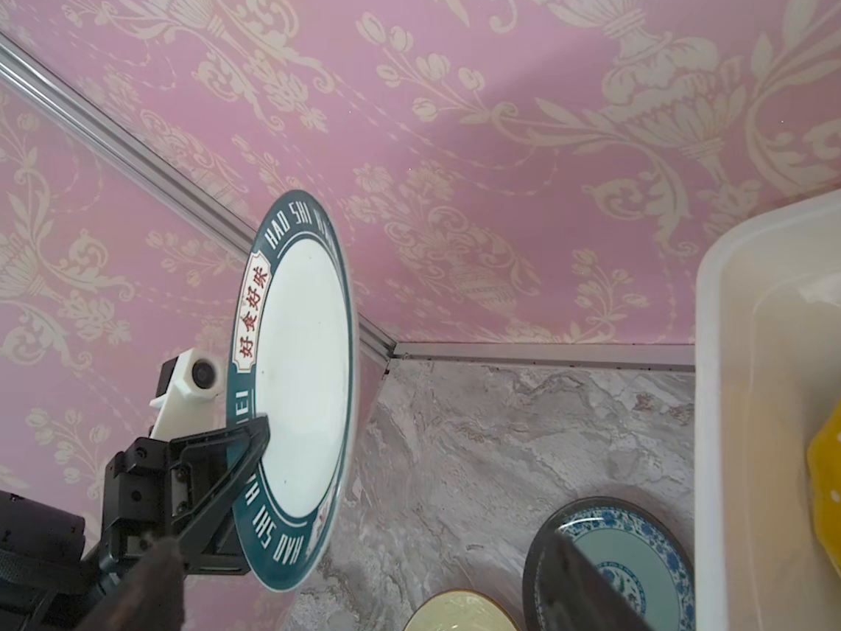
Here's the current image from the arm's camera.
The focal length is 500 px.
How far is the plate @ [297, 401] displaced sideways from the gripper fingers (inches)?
Left 1.3 in

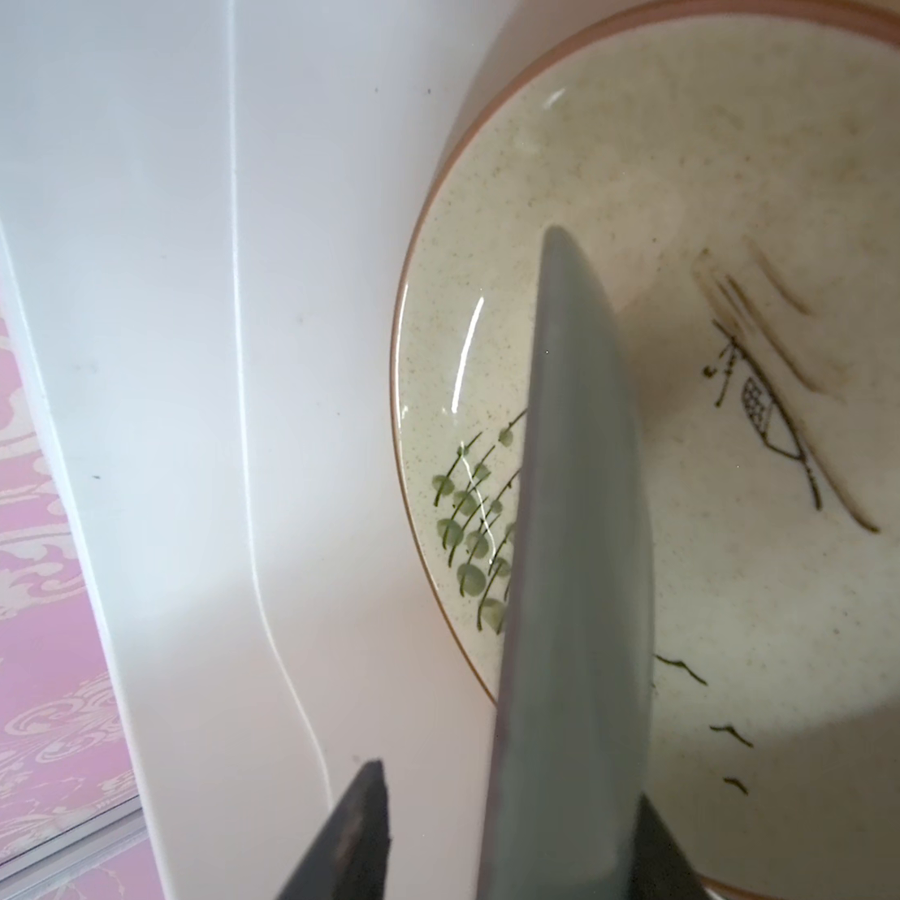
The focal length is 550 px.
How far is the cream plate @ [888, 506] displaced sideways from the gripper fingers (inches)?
Right 3.1 in

